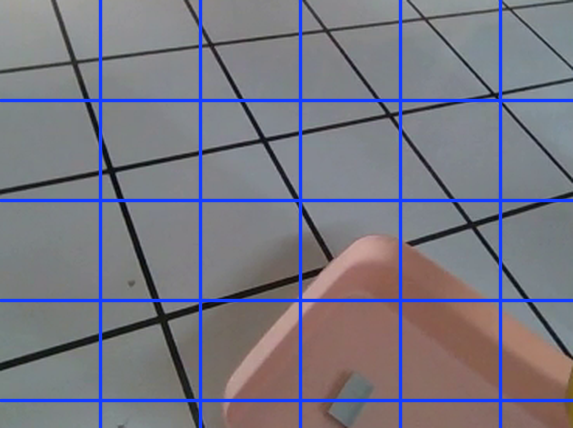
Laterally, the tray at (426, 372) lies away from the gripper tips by 78 mm right.
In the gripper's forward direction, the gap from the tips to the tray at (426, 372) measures 158 mm.
